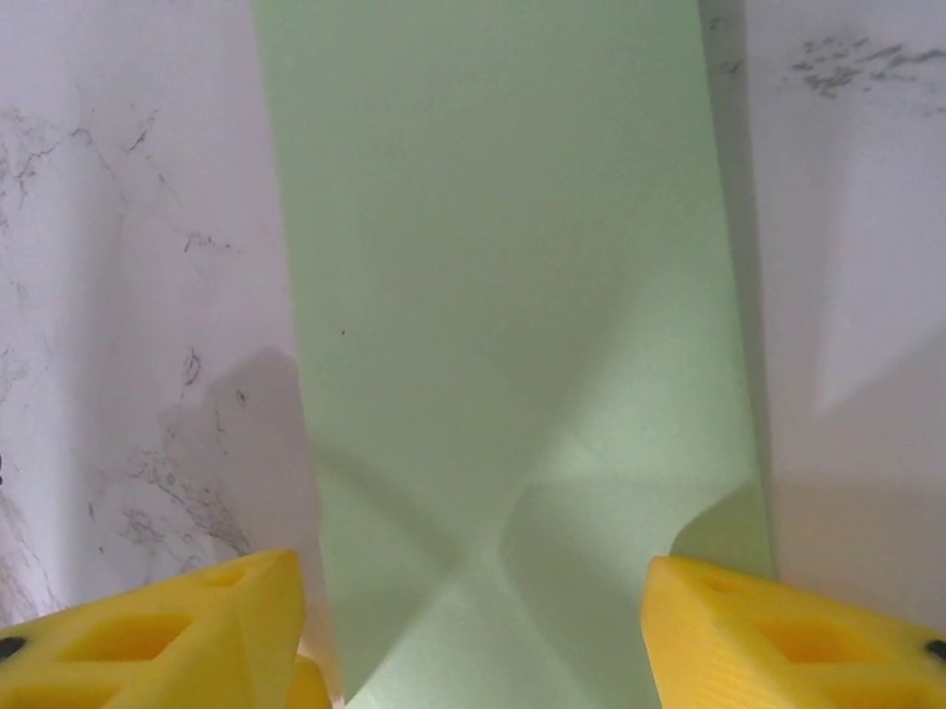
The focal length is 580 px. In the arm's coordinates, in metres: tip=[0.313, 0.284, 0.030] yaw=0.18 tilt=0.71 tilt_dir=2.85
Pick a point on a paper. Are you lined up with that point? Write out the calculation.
Paper: at (503, 296)
Going straight down, the gripper lands at: (533, 546)
Offset right in the picture: about -0.006 m
Offset up in the picture: about 0.045 m
Picture right, in the arm's axes = (cos(yaw), sin(yaw)) = (cos(0.18), sin(0.18)) = (0.984, 0.179)
Picture up, in the arm's axes = (-sin(yaw), cos(yaw)) = (-0.179, 0.984)
Move = offset right * picture right + offset up * picture up = -0.006 * (0.984, 0.179) + 0.045 * (-0.179, 0.984) = (-0.014, 0.043) m
Goal = tip + move = (0.313, 0.284) + (-0.014, 0.043) = (0.299, 0.327) m
Distance to move = sqrt((-0.014)^2 + 0.043^2) = 0.045 m
Lined up (within 0.02 m)? 0.045 >= 0.02, so no
